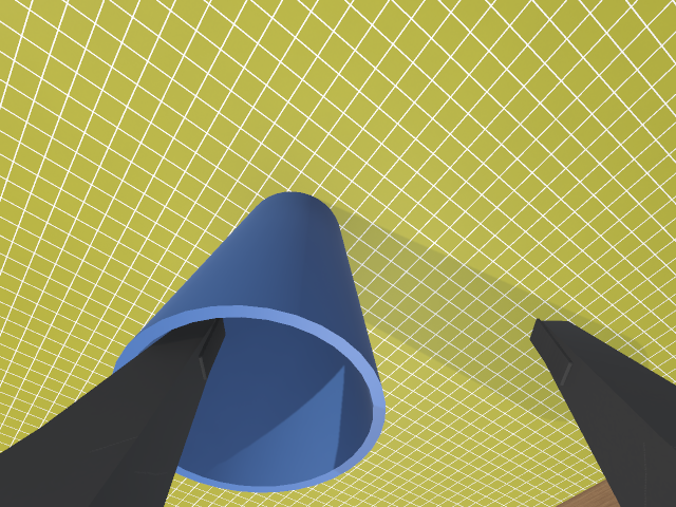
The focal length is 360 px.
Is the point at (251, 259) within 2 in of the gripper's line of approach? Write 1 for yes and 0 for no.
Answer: 1
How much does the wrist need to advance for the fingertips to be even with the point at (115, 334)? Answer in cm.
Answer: It's 8.5 cm.
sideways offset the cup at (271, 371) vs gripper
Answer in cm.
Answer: It comes to 3.5 cm left.
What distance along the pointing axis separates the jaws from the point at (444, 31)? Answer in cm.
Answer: 8.8 cm ahead.
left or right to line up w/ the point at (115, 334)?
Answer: The point at (115, 334)? left.
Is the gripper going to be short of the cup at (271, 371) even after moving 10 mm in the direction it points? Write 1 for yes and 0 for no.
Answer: 1
